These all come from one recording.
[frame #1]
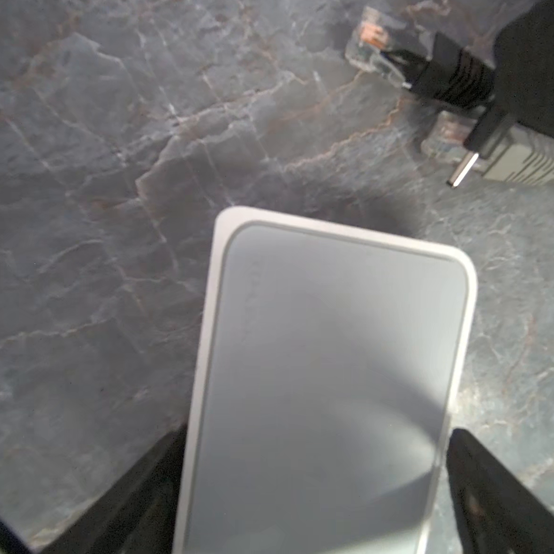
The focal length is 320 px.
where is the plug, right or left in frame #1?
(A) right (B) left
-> A
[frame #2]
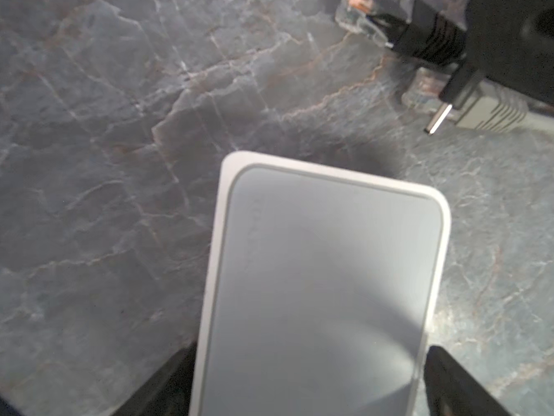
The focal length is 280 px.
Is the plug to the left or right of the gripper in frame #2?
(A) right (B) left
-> A
